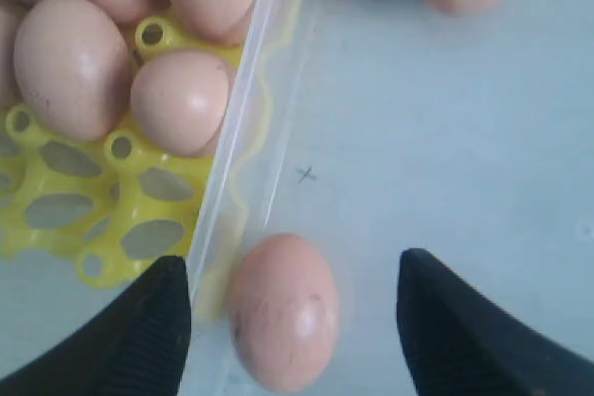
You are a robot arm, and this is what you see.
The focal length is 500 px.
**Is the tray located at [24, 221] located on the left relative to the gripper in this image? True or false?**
true

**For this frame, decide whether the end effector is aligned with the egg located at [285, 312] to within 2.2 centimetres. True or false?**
false

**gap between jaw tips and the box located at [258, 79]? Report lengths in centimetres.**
9.6 centimetres

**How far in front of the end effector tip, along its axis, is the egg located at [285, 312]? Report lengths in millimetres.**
45 millimetres

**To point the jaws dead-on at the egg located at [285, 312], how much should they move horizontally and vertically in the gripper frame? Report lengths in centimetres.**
0.1 centimetres to the left, 4.2 centimetres down

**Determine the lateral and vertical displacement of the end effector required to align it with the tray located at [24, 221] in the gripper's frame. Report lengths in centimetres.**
11.0 centimetres to the left, 2.8 centimetres down

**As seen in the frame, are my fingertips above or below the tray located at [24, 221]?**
below

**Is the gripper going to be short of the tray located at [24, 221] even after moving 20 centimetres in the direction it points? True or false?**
false

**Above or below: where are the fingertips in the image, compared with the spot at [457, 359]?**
above

